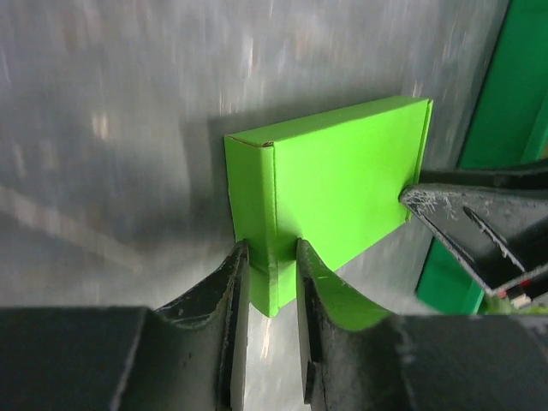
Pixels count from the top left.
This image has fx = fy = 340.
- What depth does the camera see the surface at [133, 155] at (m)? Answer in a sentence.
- From the lens, the surface at [133, 155] is about 0.110 meters away.
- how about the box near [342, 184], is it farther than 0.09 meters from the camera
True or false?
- true
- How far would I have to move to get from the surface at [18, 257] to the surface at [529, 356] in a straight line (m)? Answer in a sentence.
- The surface at [18, 257] and the surface at [529, 356] sit about 0.119 meters from each other.
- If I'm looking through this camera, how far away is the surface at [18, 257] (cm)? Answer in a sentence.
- The z-distance from the camera to the surface at [18, 257] is 9.7 centimeters.
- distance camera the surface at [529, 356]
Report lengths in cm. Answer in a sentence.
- From the viewpoint of this photo, the surface at [529, 356] is 3.1 centimeters away.
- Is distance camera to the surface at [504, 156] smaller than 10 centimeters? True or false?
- false
